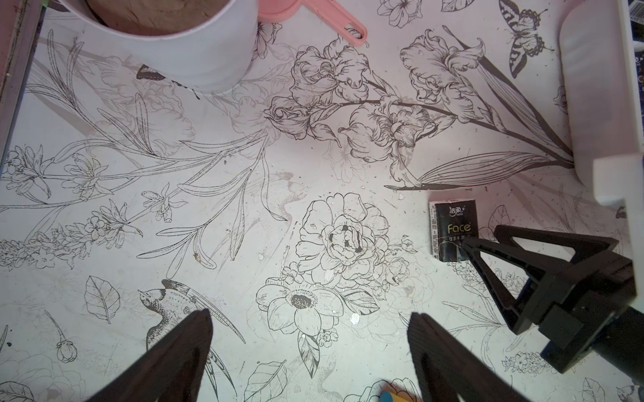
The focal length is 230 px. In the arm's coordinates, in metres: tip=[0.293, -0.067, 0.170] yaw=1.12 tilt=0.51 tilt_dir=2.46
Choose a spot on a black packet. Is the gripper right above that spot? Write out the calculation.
Black packet: at (452, 215)
Spot straight below the gripper: (295, 250)
Error right in the picture ≈ 0.173 m
Error up in the picture ≈ 0.036 m
Picture right, in the arm's axes = (cos(yaw), sin(yaw)) = (cos(1.12), sin(1.12)) = (0.436, 0.900)
Picture up, in the arm's axes = (-sin(yaw), cos(yaw)) = (-0.900, 0.436)
Move = error right × picture right + error up × picture up = 0.173 × (0.436, 0.900) + 0.036 × (-0.900, 0.436) = (0.043, 0.171) m
New position = tip + move = (0.293, -0.067) + (0.043, 0.171) = (0.336, 0.104) m
Length of the move = √(0.043² + 0.171²) = 0.176 m
Lined up (within 0.02 m)? 0.176 ≥ 0.02, so no
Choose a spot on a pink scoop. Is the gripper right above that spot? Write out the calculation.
Pink scoop: at (327, 14)
Spot straight below the gripper: (295, 250)
Error right in the picture ≈ 0.036 m
Error up in the picture ≈ 0.247 m
Picture right, in the arm's axes = (cos(yaw), sin(yaw)) = (cos(1.12), sin(1.12)) = (0.436, 0.900)
Picture up, in the arm's axes = (-sin(yaw), cos(yaw)) = (-0.900, 0.436)
Move = error right × picture right + error up × picture up = 0.036 × (0.436, 0.900) + 0.247 × (-0.900, 0.436) = (-0.207, 0.140) m
New position = tip + move = (0.293, -0.067) + (-0.207, 0.140) = (0.086, 0.073) m
Length of the move = √((-0.207)² + 0.140²) = 0.250 m
Lined up (within 0.02 m)? 0.250 ≥ 0.02, so no
